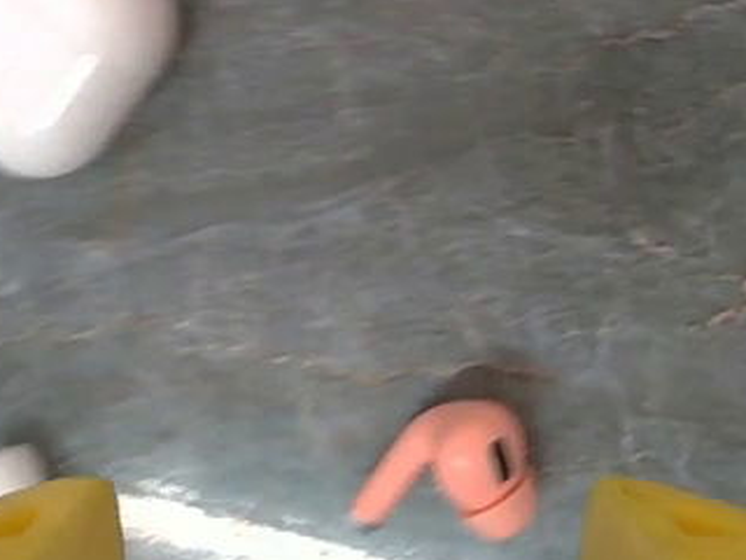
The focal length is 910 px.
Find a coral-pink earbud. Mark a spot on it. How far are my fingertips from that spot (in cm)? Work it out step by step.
Where the fingertips would meet: at (351, 517), depth ≈ 9.3 cm
Coral-pink earbud: at (469, 439), depth ≈ 13.8 cm
Forward = object depth − fingertip depth = 13.8 − 9.3 = 4.5 cm
Right of the fingertips ≈ 1.8 cm
Down from the fingertips ≈ 0.5 cm
Total distance = √(forward² + right² + down²) = √(4.5² + 1.8² + 0.5²) = 4.9 cm
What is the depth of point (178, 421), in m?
0.167
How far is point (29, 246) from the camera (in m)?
0.173
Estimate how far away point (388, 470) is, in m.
0.149
